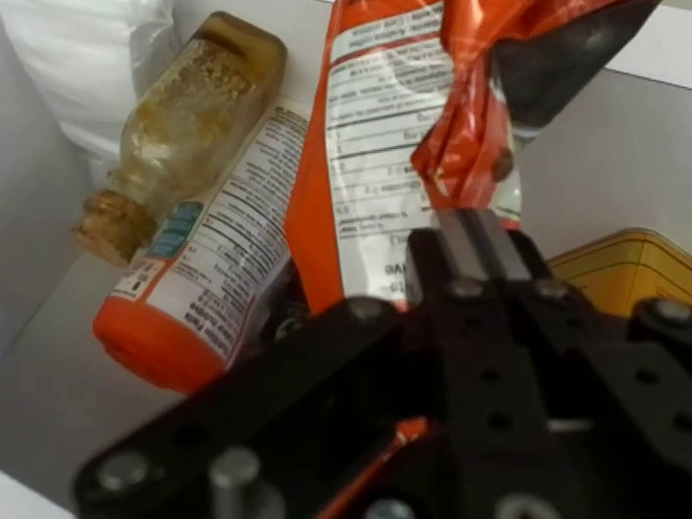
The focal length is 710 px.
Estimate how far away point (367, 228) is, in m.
0.19
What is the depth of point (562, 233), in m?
0.34
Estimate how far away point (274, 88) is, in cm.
33.9
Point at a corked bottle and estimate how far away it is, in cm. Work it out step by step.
Position in the image: (199, 110)
Opposite edges: (100, 256), (256, 27)
Span in the image = sqrt((256 - 100)**2 + (256 - 27)**2) = 277 px
True span ~ 12.4 cm
Distance = focal length * true span / span in the image = 710 * 12.4 / 277 = 31.8 cm
